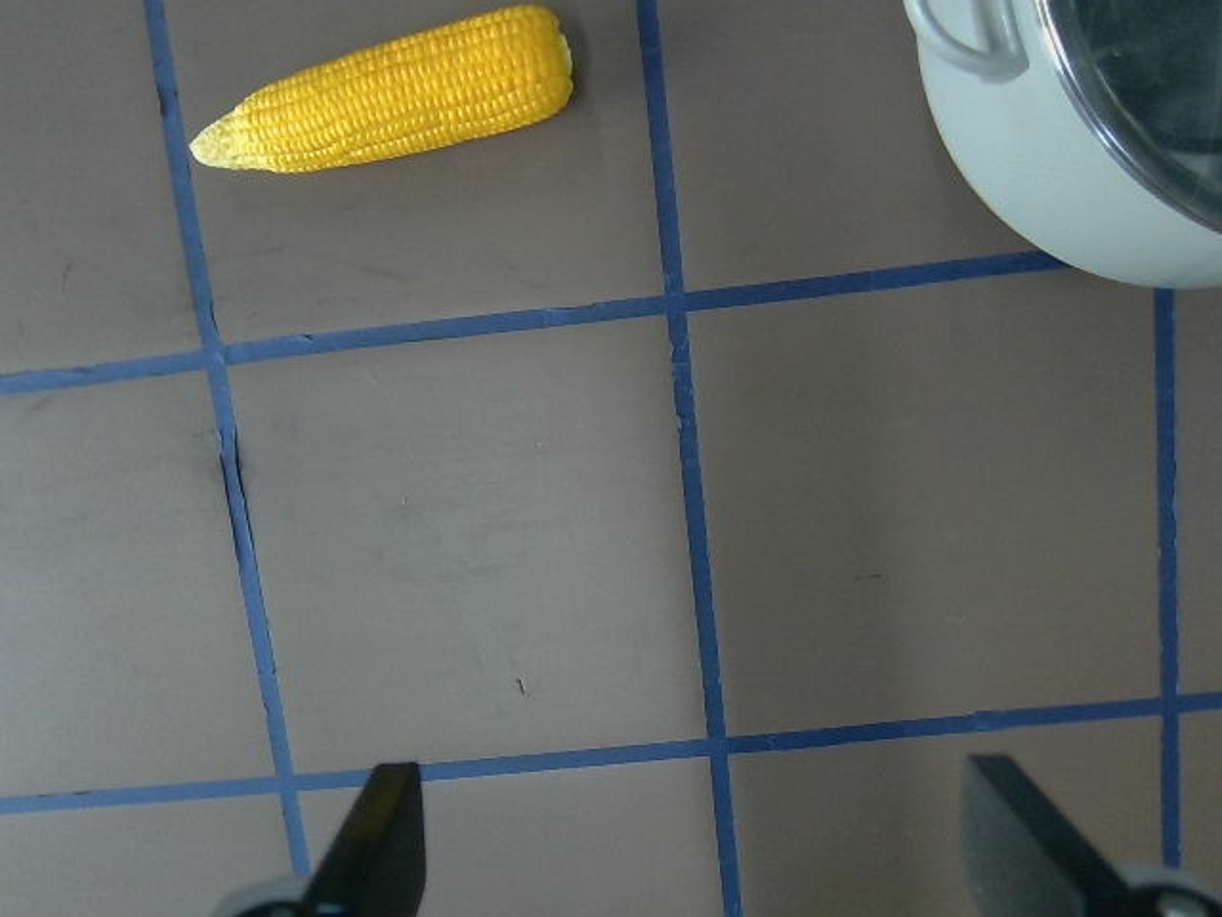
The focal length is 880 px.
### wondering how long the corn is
About 18.6cm.

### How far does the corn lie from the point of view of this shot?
About 39.4cm.

